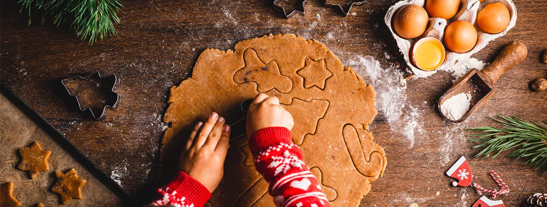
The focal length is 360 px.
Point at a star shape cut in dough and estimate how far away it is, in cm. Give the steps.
Location: (34, 159)
Edge pixels: (32, 178), (35, 142)
Span in pixels = sqrt((35 - 32)^2 + (178 - 142)^2) = 36 px
Real span: about 5.2 cm
Distance = focal length * real span / span in pixels = 360 * 5.2 / 36 = 52.0 cm
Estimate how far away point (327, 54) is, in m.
0.51
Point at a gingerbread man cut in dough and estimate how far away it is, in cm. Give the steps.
Location: (262, 73)
Edge pixels: (245, 65), (291, 88)
Span in pixels = sqrt((291 - 245)^2 + (88 - 65)^2) = 51 px
Real span: about 7.3 cm
Distance = focal length * real span / span in pixels = 360 * 7.3 / 51 = 51.5 cm
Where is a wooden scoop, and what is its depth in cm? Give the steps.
Location: (484, 78)
Edge pixels: (442, 115), (525, 45)
Span in pixels = sqrt((525 - 442)^2 + (115 - 45)^2) = 109 px
Real span: about 15.1 cm
Distance = focal length * real span / span in pixels = 360 * 15.1 / 109 = 49.9 cm
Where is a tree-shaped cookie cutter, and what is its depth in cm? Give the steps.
Location: (110, 94)
Edge pixels: (61, 80), (119, 101)
Span in pixels = sqrt((119 - 61)^2 + (101 - 80)^2) = 62 px
Real span: about 8.6 cm
Distance = focal length * real span / span in pixels = 360 * 8.6 / 62 = 49.9 cm
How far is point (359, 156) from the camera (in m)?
0.49
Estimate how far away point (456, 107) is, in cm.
50.8
